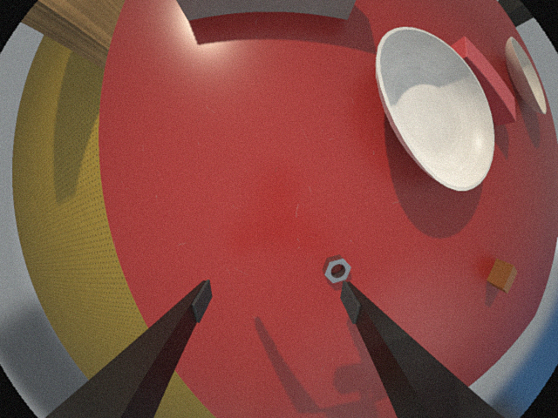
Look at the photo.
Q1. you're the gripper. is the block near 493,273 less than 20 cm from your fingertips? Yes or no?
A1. No

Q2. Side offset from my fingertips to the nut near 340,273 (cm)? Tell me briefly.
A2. 5.2 cm to the right or so.

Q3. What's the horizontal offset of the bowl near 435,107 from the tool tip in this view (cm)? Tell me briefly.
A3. About 15.8 cm to the right, I think.

